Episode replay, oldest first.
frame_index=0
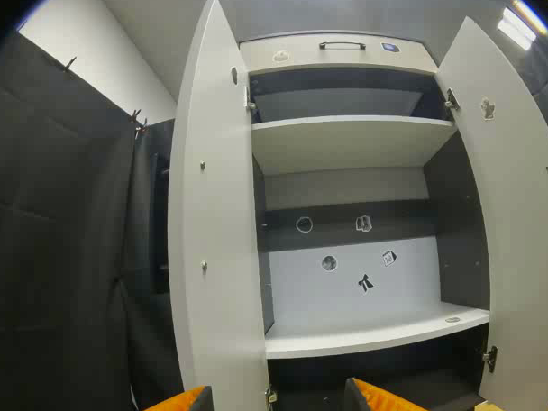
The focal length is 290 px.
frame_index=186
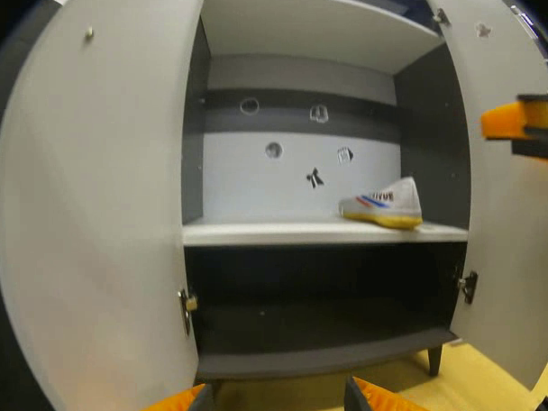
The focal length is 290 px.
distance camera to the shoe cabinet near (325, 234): 34.7 cm
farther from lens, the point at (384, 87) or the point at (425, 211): the point at (384, 87)
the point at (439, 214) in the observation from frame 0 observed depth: 63.0 cm
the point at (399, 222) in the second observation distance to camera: 36.2 cm
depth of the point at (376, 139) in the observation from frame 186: 61.4 cm
